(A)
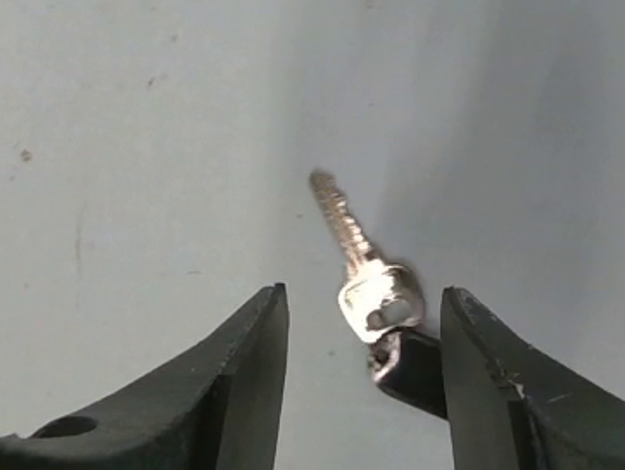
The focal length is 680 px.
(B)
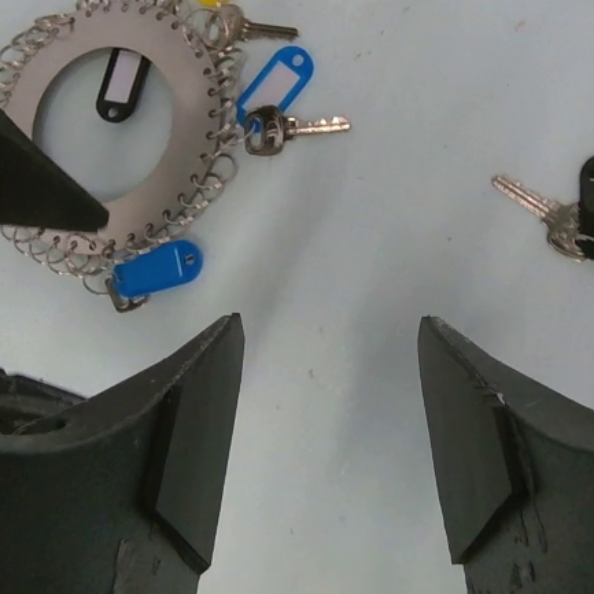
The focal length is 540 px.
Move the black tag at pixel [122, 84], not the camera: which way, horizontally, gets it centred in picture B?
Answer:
Right.
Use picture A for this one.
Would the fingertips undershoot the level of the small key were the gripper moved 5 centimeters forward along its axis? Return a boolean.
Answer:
False
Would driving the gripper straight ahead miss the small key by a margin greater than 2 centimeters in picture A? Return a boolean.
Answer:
True
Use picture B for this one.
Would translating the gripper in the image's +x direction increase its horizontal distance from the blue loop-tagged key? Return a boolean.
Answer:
True
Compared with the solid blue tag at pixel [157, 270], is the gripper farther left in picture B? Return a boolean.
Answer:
False
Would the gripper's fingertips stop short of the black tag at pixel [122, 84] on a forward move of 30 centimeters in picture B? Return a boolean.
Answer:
False
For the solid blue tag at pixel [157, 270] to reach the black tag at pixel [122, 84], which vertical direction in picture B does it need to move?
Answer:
Up.
